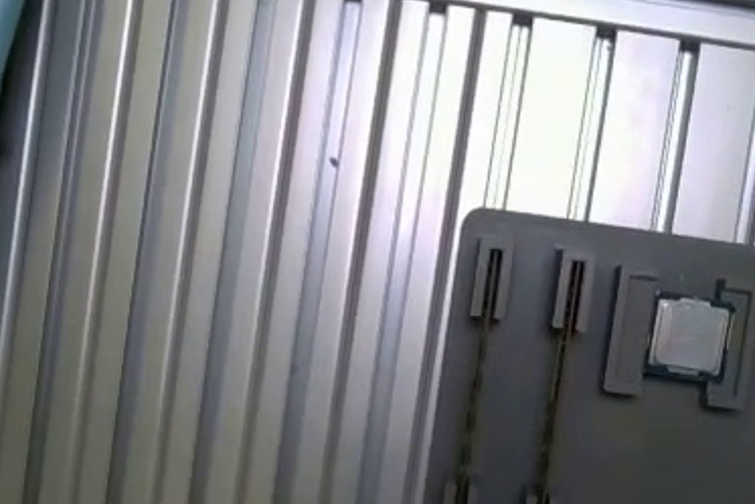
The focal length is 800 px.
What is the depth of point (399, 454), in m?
0.377
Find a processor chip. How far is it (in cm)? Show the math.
Position in the image: (691, 326)
Edges: (682, 378), (695, 298)
Size in pixels = sqrt((695 - 682)**2 + (378 - 298)**2) = 81 px
Real size ~ 3.6 cm
Distance from the camera = focal length * real size / size in pixels = 800 * 3.6 / 81 = 35.6 cm
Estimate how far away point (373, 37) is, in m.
0.370
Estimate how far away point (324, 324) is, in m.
0.375
